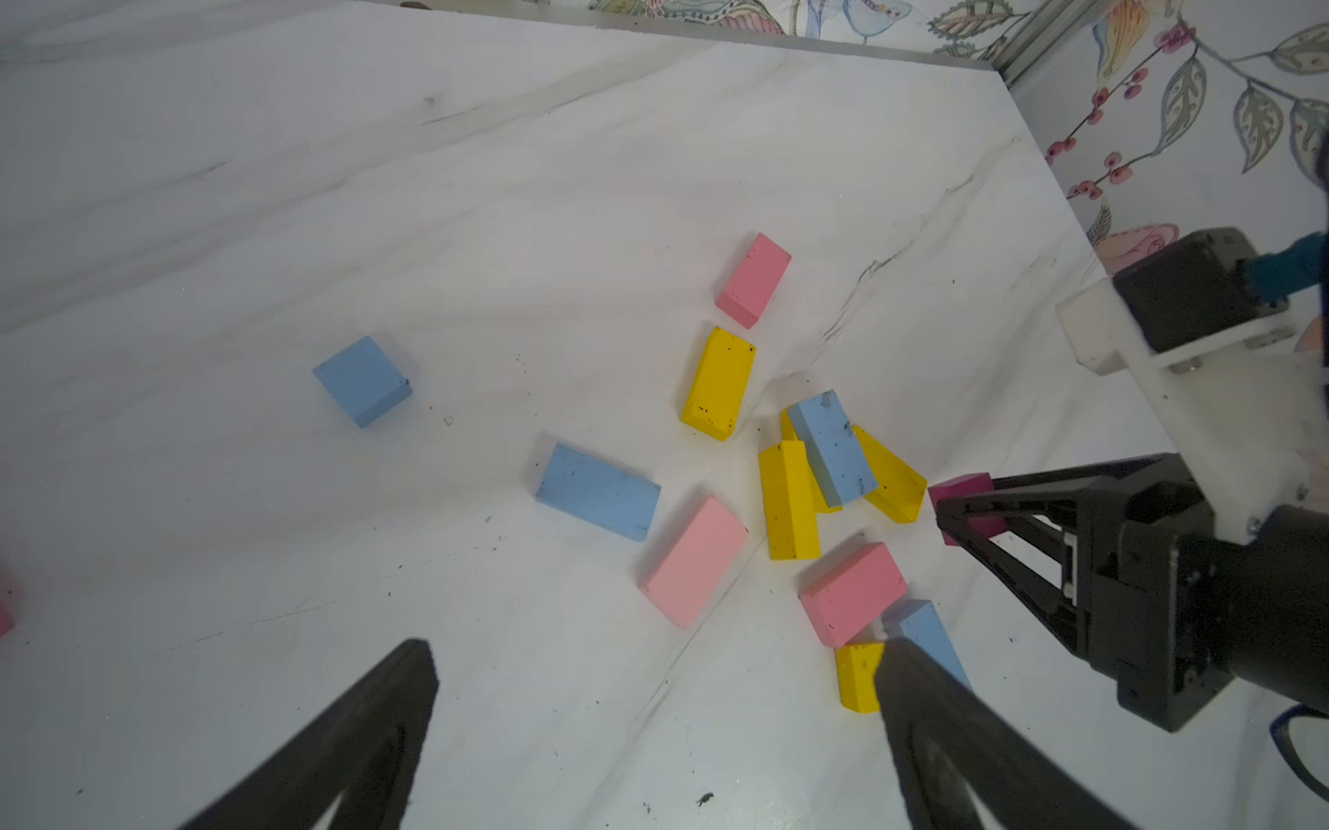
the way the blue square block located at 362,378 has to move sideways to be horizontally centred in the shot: right.
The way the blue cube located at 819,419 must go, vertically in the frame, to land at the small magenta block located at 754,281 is up.
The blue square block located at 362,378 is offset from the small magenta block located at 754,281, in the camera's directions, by 0.205 meters left, 0.065 meters down and 0.088 meters back.
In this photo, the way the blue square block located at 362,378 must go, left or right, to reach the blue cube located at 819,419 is right.
